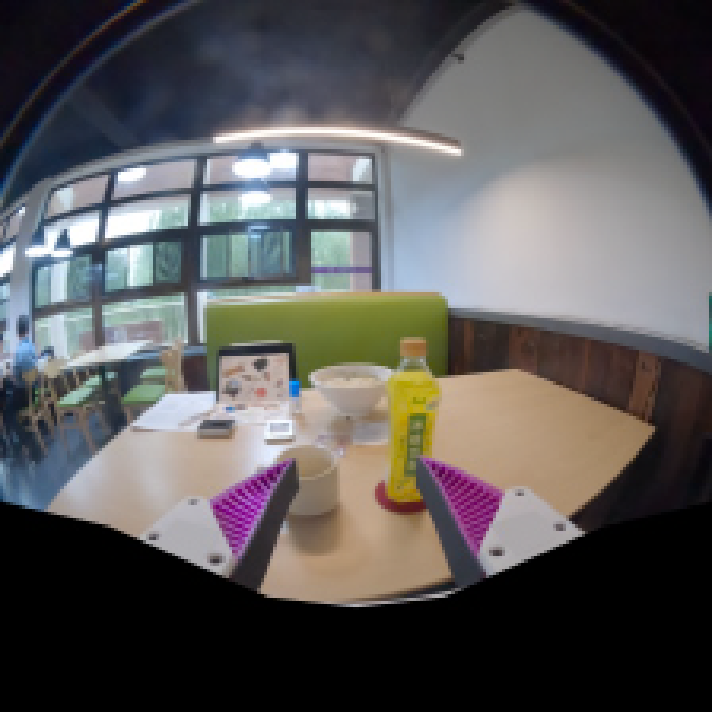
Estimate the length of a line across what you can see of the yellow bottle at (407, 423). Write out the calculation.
True size: about 5.1 cm
Edges: (390, 422), (435, 427)
Size in the image = sqrt((435 - 390)^2 + (427 - 422)^2) = 45 px
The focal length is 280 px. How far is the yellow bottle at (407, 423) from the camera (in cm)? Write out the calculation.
Depth = focal length * true size / size in the image = 280 * 5.1 / 45 = 31.7 cm
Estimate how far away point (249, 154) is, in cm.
155.0
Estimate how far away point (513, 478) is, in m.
0.371
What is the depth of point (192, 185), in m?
2.293
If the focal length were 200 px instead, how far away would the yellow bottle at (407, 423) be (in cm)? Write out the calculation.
Depth = focal length * true size / size in the image = 200 * 5.1 / 45 = 22.7 cm
